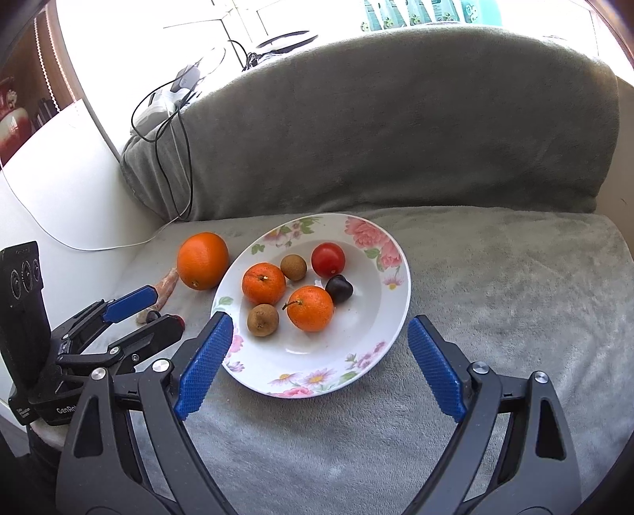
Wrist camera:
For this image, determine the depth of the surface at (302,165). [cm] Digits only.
28.9
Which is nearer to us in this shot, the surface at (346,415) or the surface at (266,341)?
surface at (346,415)
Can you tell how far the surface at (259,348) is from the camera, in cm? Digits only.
18.9
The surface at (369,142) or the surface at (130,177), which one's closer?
surface at (369,142)
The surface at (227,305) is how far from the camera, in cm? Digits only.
21.9
